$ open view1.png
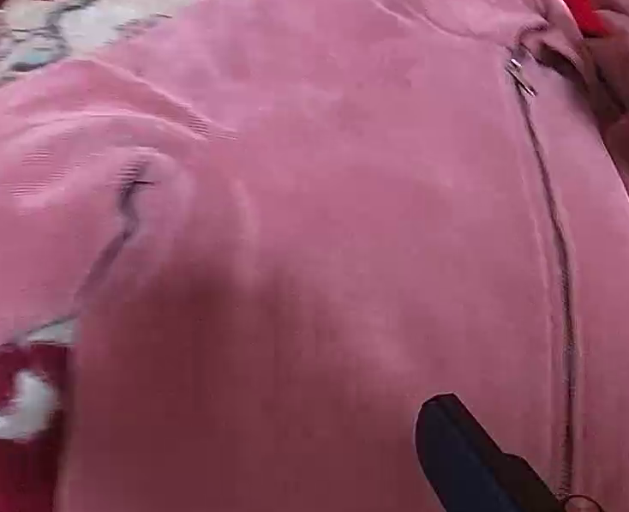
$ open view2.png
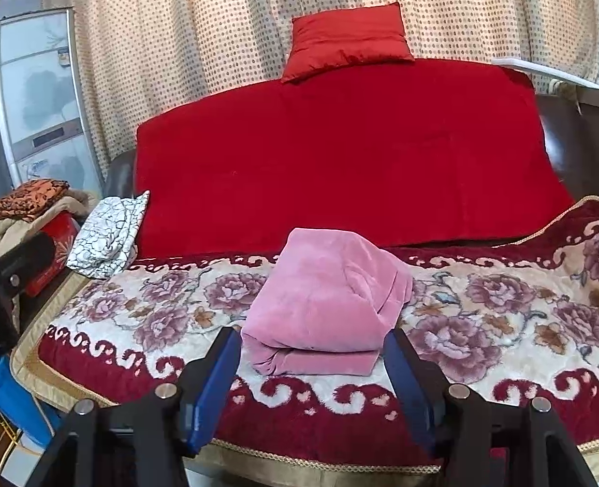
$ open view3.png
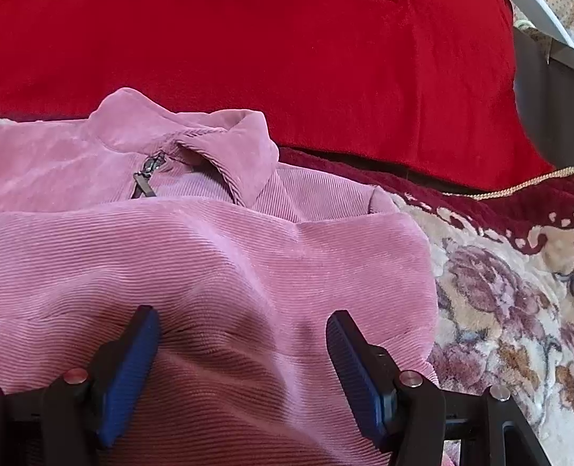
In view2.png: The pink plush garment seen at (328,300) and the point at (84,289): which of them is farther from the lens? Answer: The point at (84,289), by depth.
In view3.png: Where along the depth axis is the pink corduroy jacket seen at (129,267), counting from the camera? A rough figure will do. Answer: It's 124 millimetres away.
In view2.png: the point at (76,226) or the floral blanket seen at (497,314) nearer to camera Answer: Pretty sure it's the floral blanket seen at (497,314).
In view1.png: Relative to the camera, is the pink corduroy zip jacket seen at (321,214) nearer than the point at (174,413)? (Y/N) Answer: N.
